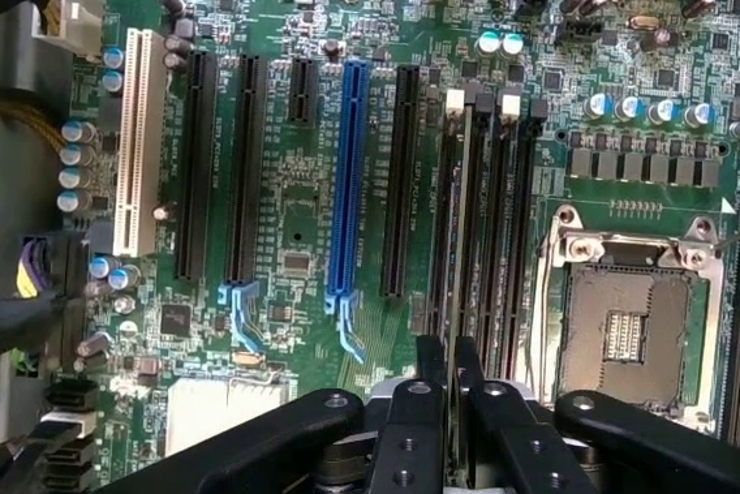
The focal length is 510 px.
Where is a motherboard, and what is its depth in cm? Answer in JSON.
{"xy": [375, 158], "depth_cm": 20.6}
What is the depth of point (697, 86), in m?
0.206
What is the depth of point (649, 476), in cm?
9.1
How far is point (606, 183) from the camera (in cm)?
20.7
